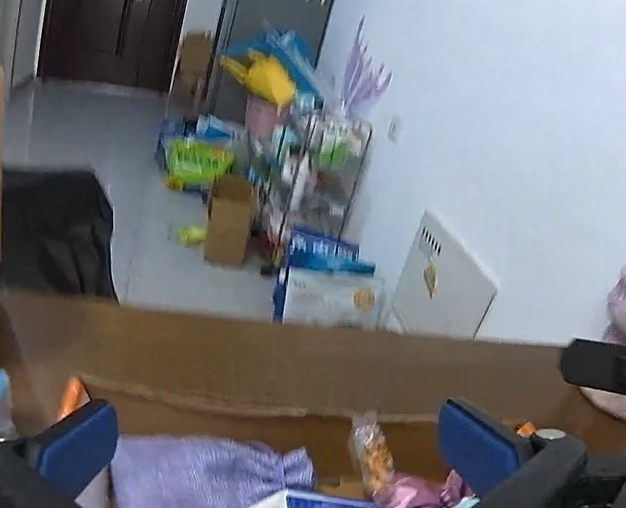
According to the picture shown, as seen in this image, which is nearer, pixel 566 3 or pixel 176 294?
pixel 566 3

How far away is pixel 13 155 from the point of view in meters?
2.60

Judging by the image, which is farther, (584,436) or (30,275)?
(30,275)

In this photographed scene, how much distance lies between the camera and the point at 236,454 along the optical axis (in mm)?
320

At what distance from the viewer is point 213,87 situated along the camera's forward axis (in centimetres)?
280.4

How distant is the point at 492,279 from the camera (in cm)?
118.3

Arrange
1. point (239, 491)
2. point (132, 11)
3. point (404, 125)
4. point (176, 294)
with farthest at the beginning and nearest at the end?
point (132, 11) > point (176, 294) > point (404, 125) > point (239, 491)

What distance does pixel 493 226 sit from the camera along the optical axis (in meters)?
1.22

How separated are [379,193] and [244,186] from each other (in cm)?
65.3

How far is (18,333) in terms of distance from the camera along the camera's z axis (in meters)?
0.41

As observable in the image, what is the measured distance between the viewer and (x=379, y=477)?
0.31m

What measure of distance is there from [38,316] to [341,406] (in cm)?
28.2

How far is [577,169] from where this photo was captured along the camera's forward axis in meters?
0.97

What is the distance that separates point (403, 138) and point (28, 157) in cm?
203.9

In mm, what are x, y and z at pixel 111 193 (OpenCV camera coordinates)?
(-967, -296, 2467)

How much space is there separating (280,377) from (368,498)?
0.17 meters

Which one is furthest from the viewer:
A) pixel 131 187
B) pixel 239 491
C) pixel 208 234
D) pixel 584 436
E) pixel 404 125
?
pixel 131 187

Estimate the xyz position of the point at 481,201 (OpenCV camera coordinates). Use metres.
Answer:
(0.410, -0.129, 1.268)

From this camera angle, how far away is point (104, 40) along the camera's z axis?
3954mm

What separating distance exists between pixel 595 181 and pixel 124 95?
3.94 metres

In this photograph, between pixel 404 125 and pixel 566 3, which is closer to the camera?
pixel 566 3

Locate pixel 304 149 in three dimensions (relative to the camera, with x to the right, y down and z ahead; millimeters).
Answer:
(-30, -387, 1978)

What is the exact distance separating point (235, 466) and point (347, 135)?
169.5 centimetres
